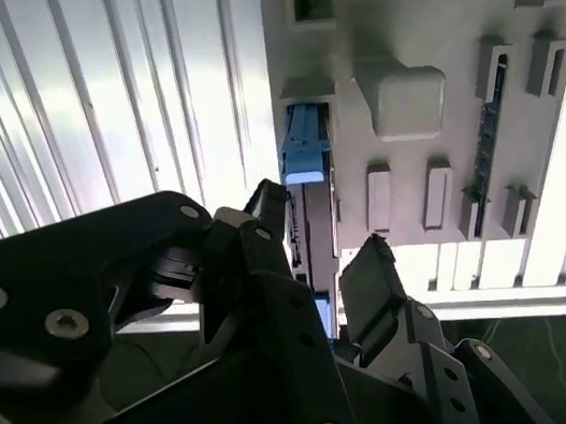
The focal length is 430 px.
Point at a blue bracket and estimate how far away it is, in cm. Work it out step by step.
Position in the image: (303, 149)
Edges: (281, 146), (329, 141)
Size in the image = sqrt((329 - 281)**2 + (146 - 141)**2) = 48 px
Actual size ~ 2.4 cm
Distance = focal length * actual size / size in the image = 430 * 2.4 / 48 = 21.5 cm
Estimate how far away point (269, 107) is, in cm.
32.8
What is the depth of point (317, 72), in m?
0.307
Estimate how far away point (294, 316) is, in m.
0.084
